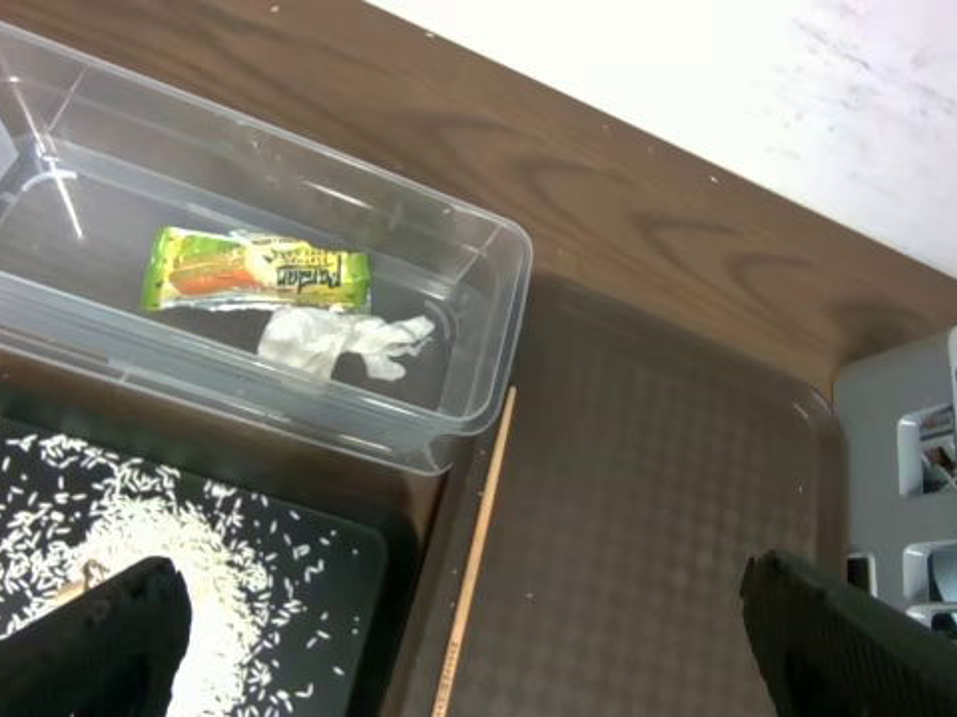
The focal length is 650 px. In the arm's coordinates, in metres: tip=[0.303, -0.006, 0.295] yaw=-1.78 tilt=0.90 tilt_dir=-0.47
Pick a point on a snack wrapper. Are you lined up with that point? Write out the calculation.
Snack wrapper: at (246, 269)
Spot straight below the gripper: (288, 618)
Error right in the picture ≈ -0.050 m
Error up in the picture ≈ 0.204 m
Picture right, in the arm's axes = (cos(yaw), sin(yaw)) = (cos(-1.78), sin(-1.78)) = (-0.208, -0.978)
Picture up, in the arm's axes = (-sin(yaw), cos(yaw)) = (0.978, -0.208)
Move = error right × picture right + error up × picture up = -0.050 × (-0.208, -0.978) + 0.204 × (0.978, -0.208) = (0.210, 0.006) m
Target = tip + move = (0.303, -0.006) + (0.210, 0.006) = (0.513, 0.000) m
Distance to move = √(0.210² + 0.006²) = 0.210 m
Lined up (within 0.02 m)? 0.210 ≥ 0.02, so no
